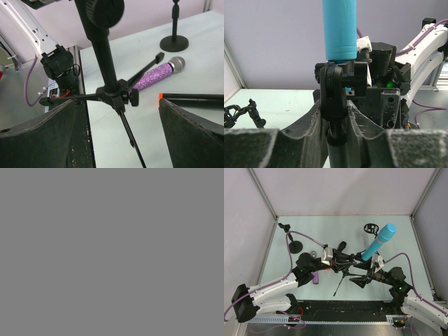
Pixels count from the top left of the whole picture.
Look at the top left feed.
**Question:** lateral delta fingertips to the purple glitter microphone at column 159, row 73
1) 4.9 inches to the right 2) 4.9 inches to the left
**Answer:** 1

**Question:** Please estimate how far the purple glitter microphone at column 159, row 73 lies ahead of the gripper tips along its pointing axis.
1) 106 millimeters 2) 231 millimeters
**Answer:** 2

